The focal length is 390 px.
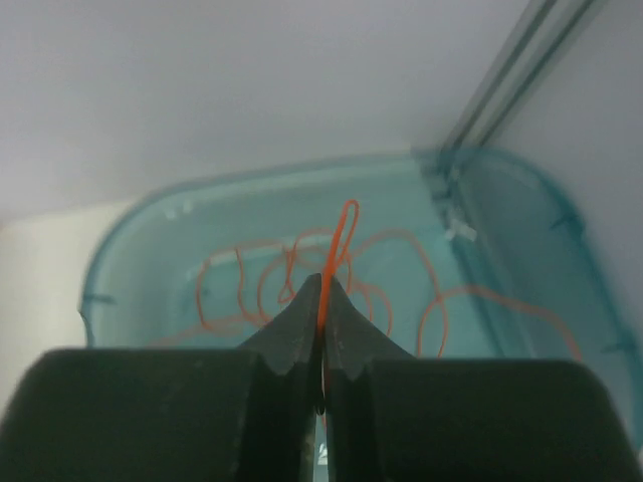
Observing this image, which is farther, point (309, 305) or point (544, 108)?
point (544, 108)

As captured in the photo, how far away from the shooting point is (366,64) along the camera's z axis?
0.290 metres

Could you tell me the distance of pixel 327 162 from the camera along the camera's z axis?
1.268 feet

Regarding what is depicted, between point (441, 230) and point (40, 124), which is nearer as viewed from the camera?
point (40, 124)

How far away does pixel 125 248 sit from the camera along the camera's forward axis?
0.285 meters

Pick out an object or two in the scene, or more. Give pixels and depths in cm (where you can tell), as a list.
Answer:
- blue tray (151, 226): 29.6 cm
- thin orange cable (342, 226)

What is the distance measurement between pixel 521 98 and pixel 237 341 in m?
0.324

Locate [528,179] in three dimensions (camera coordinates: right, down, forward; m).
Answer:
(0.178, -0.058, 0.336)

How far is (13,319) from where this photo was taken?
1.083 ft

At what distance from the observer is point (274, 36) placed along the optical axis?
0.248m

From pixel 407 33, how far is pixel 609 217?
197mm

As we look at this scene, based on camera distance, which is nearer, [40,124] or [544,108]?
[40,124]

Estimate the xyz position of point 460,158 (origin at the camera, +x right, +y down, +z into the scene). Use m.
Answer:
(0.135, -0.086, 0.382)

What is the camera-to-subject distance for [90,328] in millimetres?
258

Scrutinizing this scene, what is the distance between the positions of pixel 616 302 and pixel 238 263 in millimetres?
304

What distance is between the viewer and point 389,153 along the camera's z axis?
0.407 m

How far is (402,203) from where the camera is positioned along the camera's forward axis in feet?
1.311

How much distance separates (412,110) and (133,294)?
11.12 inches
